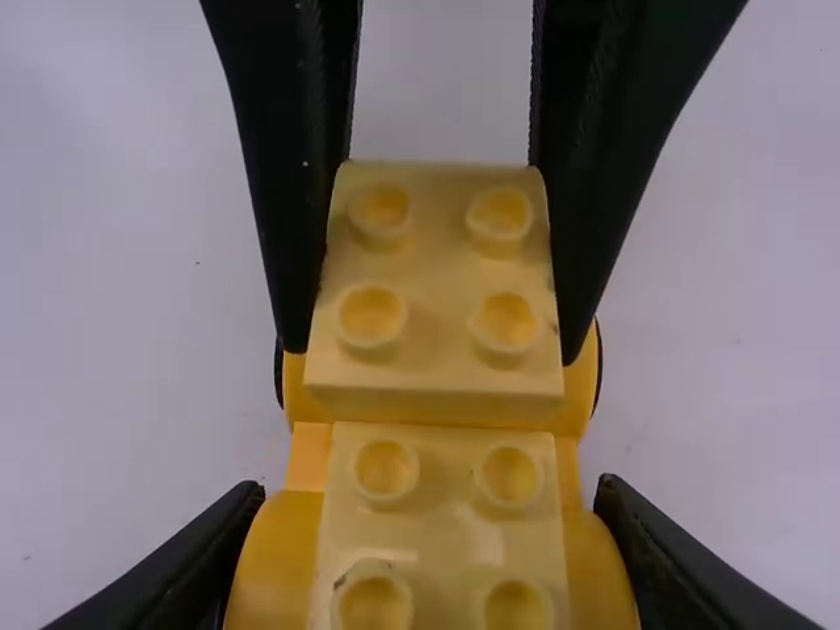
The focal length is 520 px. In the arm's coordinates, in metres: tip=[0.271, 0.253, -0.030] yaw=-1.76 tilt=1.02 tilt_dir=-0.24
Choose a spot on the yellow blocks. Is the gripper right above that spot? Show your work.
Yellow blocks: at (439, 290)
Going straight down, the gripper lands at: (425, 509)
Error right in the picture ≈ -0.002 m
Error up in the picture ≈ 0.020 m
Picture right, in the arm's axes = (cos(yaw), sin(yaw)) = (cos(-1.76), sin(-1.76)) = (-0.188, -0.982)
Picture up, in the arm's axes = (-sin(yaw), cos(yaw)) = (0.982, -0.188)
Move = error right × picture right + error up × picture up = -0.002 × (-0.188, -0.982) + 0.020 × (0.982, -0.188) = (0.020, -0.002) m
New position = tip + move = (0.271, 0.253) + (0.020, -0.002) = (0.291, 0.251) m
Length of the move = √(0.020² + (-0.002)²) = 0.02010 m
Lined up (within 0.02 m)? 0.02010 ≥ 0.02, so no
